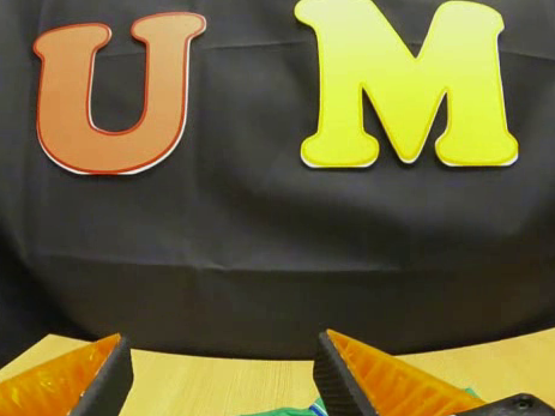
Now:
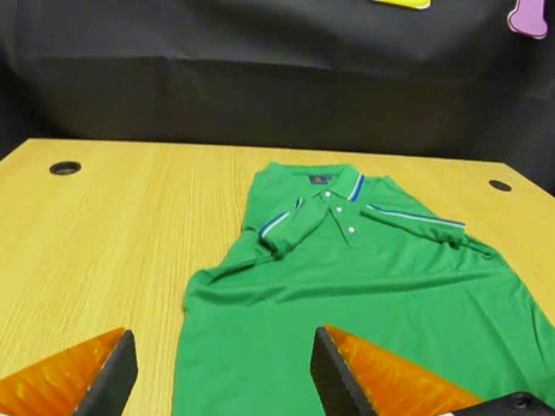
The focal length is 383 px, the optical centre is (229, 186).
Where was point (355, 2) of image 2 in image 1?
[427, 174]
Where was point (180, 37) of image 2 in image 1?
[210, 238]
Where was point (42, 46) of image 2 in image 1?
[52, 238]
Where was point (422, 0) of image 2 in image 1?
[509, 153]
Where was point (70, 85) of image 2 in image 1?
[86, 287]
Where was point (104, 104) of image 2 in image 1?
[127, 312]
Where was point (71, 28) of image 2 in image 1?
[82, 220]
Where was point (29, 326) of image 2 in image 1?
out of view
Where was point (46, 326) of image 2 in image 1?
out of view
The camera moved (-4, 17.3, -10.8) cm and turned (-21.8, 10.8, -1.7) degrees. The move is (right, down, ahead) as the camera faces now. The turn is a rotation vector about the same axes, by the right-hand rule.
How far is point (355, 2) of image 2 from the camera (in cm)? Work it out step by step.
Match in image 1: (427, 174)
Lens distortion: too large to triangulate
Estimated depth ≈ 58.2 cm
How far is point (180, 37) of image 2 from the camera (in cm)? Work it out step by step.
Match in image 1: (210, 238)
Lens distortion: too large to triangulate
Estimated depth ≈ 61.9 cm
